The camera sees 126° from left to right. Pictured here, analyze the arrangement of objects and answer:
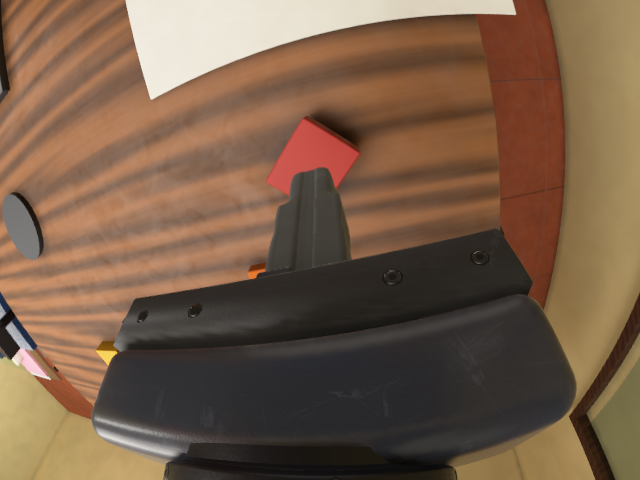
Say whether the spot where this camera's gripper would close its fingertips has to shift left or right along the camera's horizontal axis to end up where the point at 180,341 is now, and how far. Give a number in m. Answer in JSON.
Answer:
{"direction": "left", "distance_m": 0.032}

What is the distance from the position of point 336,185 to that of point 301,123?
6.4 centimetres

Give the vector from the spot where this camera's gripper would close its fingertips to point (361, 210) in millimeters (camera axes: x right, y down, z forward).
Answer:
(47, -2, 152)

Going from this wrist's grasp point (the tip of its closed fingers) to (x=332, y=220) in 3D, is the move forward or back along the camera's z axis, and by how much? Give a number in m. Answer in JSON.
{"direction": "back", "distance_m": 0.047}

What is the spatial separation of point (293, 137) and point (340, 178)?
5.6cm

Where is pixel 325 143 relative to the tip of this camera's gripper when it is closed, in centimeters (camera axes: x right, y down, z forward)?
(0.8, -5.5, 9.0)

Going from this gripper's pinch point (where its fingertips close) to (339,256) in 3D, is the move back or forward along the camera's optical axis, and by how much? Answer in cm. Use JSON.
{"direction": "back", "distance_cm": 6.3}

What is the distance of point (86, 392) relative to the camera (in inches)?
24.50

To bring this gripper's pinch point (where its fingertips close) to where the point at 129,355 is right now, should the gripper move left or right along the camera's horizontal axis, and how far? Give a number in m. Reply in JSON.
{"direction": "left", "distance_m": 0.048}

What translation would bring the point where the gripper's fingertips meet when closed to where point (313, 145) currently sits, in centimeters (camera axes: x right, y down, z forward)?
(-0.3, -5.4, 9.1)

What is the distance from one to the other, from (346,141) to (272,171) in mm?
73

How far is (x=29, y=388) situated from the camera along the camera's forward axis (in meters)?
2.351

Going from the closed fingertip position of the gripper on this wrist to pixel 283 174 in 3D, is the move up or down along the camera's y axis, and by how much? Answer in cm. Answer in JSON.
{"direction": "up", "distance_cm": 3.1}

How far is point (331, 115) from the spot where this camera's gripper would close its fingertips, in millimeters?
141

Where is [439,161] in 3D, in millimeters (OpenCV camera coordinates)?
(123, -81, 274)

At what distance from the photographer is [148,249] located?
1.129ft

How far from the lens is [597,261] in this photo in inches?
32.12

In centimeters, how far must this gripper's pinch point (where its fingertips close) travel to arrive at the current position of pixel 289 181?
11.4

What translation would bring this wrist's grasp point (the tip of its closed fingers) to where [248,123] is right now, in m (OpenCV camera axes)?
(-0.068, -0.087, 0.114)

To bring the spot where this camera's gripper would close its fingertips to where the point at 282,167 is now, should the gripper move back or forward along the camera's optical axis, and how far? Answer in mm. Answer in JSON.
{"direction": "forward", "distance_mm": 102}
